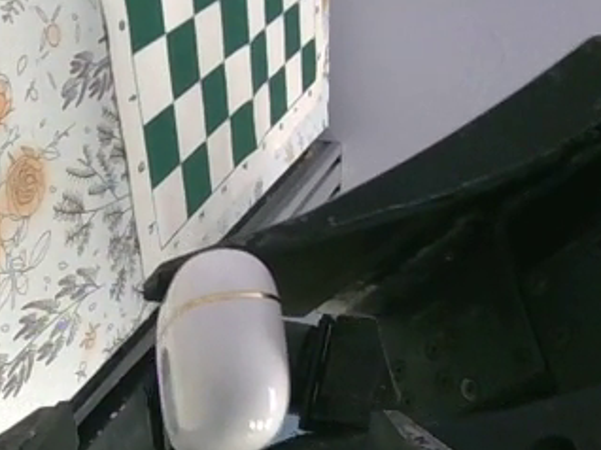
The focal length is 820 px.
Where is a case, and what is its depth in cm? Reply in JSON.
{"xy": [222, 358], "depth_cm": 16.2}
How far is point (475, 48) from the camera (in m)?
0.70
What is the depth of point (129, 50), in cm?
40.0
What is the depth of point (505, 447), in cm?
16.7
